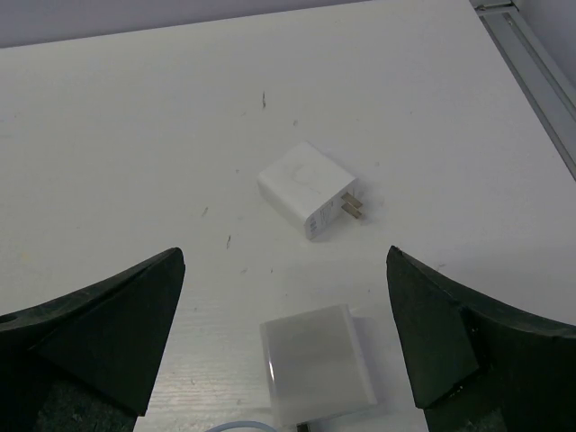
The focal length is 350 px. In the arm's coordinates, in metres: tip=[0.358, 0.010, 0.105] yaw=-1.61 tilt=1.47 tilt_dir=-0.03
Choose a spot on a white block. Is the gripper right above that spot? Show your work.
White block: at (318, 362)
Where the gripper would land: (301, 312)
Gap right in the picture ≈ 0.009 m
Gap up in the picture ≈ -0.028 m
Picture right, in the arm's axes = (cos(yaw), sin(yaw)) = (cos(-1.61), sin(-1.61)) = (-0.039, -0.999)
Picture up, in the arm's axes = (-sin(yaw), cos(yaw)) = (0.999, -0.039)
Move = gap right * picture right + gap up * picture up = 0.009 * (-0.039, -0.999) + (-0.028) * (0.999, -0.039) = (-0.028, -0.008) m
New position = tip + move = (0.358, 0.010) + (-0.028, -0.008) = (0.330, 0.002) m
Distance to move = sqrt((-0.028)^2 + (-0.008)^2) = 0.029 m
Lined up (within 0.02 m)? 0.029 >= 0.02, so no
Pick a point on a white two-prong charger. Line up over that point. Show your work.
White two-prong charger: at (306, 189)
Where the gripper would land: (301, 312)
Gap right in the picture ≈ 0.005 m
Gap up in the picture ≈ 0.088 m
Picture right, in the arm's axes = (cos(yaw), sin(yaw)) = (cos(-1.61), sin(-1.61)) = (-0.039, -0.999)
Picture up, in the arm's axes = (-sin(yaw), cos(yaw)) = (0.999, -0.039)
Move = gap right * picture right + gap up * picture up = 0.005 * (-0.039, -0.999) + 0.088 * (0.999, -0.039) = (0.088, -0.008) m
New position = tip + move = (0.358, 0.010) + (0.088, -0.008) = (0.446, 0.002) m
Distance to move = sqrt(0.088^2 + (-0.008)^2) = 0.088 m
Already lined up (within 0.02 m)? 0.088 >= 0.02, so no
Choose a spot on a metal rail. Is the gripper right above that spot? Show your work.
Metal rail: at (531, 63)
Where the gripper would land: (301, 312)
Gap right in the picture ≈ 0.238 m
Gap up in the picture ≈ 0.269 m
Picture right, in the arm's axes = (cos(yaw), sin(yaw)) = (cos(-1.61), sin(-1.61)) = (-0.039, -0.999)
Picture up, in the arm's axes = (-sin(yaw), cos(yaw)) = (0.999, -0.039)
Move = gap right * picture right + gap up * picture up = 0.238 * (-0.039, -0.999) + 0.269 * (0.999, -0.039) = (0.259, -0.248) m
New position = tip + move = (0.358, 0.010) + (0.259, -0.248) = (0.617, -0.238) m
Distance to move = sqrt(0.259^2 + (-0.248)^2) = 0.359 m
Lined up (within 0.02 m)? 0.359 >= 0.02, so no
